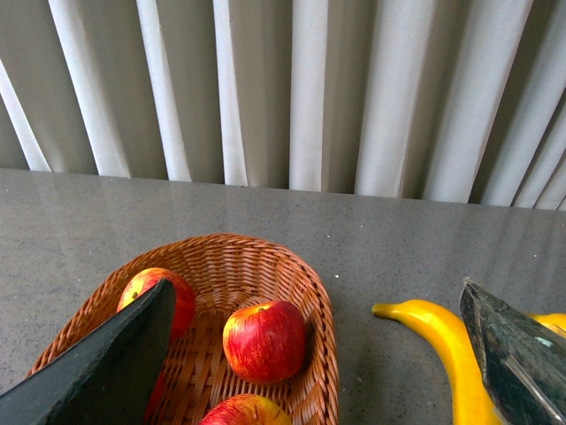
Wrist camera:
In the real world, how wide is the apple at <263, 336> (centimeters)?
7.1 cm
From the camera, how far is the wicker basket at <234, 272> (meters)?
0.434 m
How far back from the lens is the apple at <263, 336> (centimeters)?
28.4 cm
